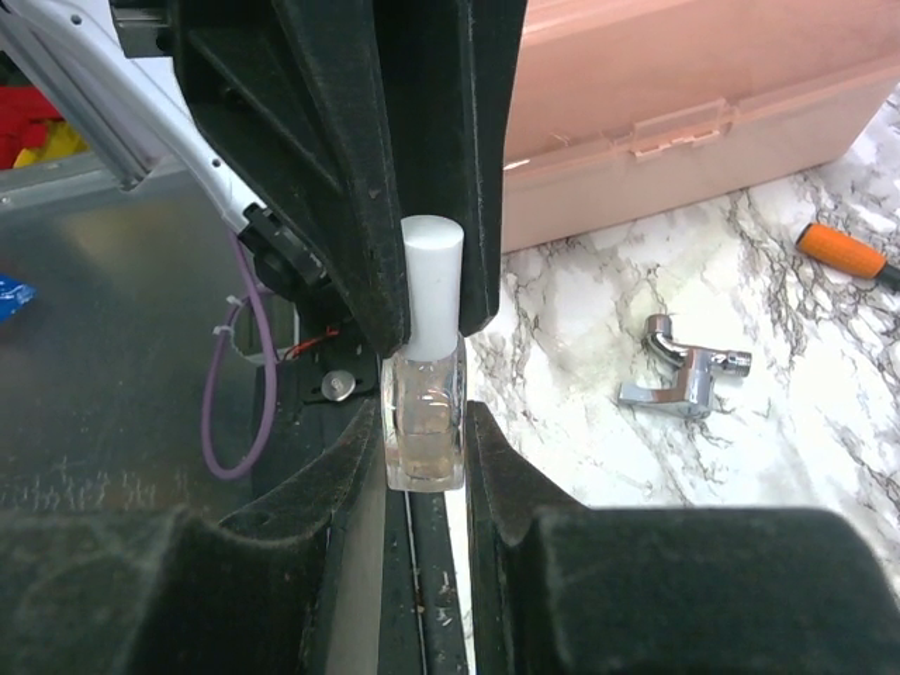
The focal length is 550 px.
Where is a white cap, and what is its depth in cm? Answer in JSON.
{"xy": [432, 238], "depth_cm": 11.7}
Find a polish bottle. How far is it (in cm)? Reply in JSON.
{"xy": [423, 378], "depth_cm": 13.0}
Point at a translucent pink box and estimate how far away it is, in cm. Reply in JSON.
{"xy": [654, 106], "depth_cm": 40.3}
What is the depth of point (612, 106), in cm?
39.8
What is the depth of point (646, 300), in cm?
47.8
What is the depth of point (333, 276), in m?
0.13
